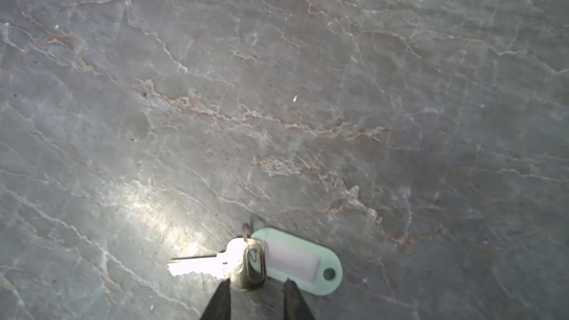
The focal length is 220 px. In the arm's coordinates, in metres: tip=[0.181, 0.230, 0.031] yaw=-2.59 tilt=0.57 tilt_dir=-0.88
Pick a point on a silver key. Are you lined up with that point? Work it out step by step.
Silver key: at (197, 266)
Going straight down, the gripper lands at: (257, 276)
Offset right in the picture ≈ -0.032 m
Offset up in the picture ≈ 0.003 m
Picture right, in the arm's axes = (cos(yaw), sin(yaw)) = (cos(-2.59), sin(-2.59)) = (-0.852, -0.524)
Picture up, in the arm's axes = (-sin(yaw), cos(yaw)) = (0.524, -0.852)
Move = offset right * picture right + offset up * picture up = -0.032 * (-0.852, -0.524) + 0.003 * (0.524, -0.852) = (0.029, 0.014) m
New position = tip + move = (0.181, 0.230) + (0.029, 0.014) = (0.210, 0.244) m
Distance to move = sqrt(0.029^2 + 0.014^2) = 0.032 m
Lined up (within 0.02 m)? 0.032 >= 0.02, so no
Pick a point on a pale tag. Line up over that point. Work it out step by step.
Pale tag: at (292, 261)
Going straight down, the gripper lands at: (257, 276)
Offset right in the picture ≈ 0.018 m
Offset up in the picture ≈ 0.006 m
Picture right, in the arm's axes = (cos(yaw), sin(yaw)) = (cos(-2.59), sin(-2.59)) = (-0.852, -0.524)
Picture up, in the arm's axes = (-sin(yaw), cos(yaw)) = (0.524, -0.852)
Move = offset right * picture right + offset up * picture up = 0.018 * (-0.852, -0.524) + 0.006 * (0.524, -0.852) = (-0.012, -0.015) m
New position = tip + move = (0.181, 0.230) + (-0.012, -0.015) = (0.169, 0.215) m
Distance to move = sqrt((-0.012)^2 + (-0.015)^2) = 0.019 m
Lined up before moving (within 0.02 m)? 0.019 < 0.02, so yes
